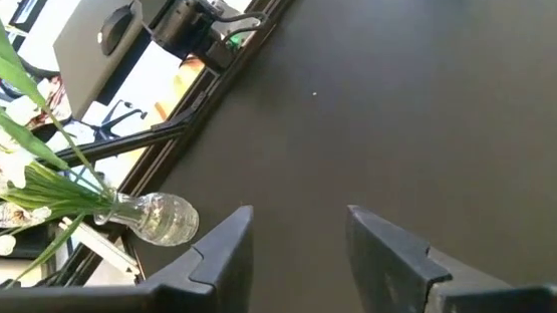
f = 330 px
Question: Which one is closer to the lens, the spot at (468, 105) or the spot at (444, 266), in this image?
Answer: the spot at (444, 266)

Question: Depth reading at the spot at (239, 300)?
Answer: about 7.7 centimetres

Question: Using depth, how far is the spot at (22, 157) from the spot at (335, 131)?
Answer: about 30.7 centimetres

Question: depth from camera for the spot at (335, 131)
Answer: about 39.5 centimetres

Question: How far into the scene is the spot at (22, 157), counting from the camera?
Answer: about 25.0 centimetres

Question: How far are the spot at (87, 72) and the spot at (444, 266) from each other?
Answer: about 95.2 centimetres

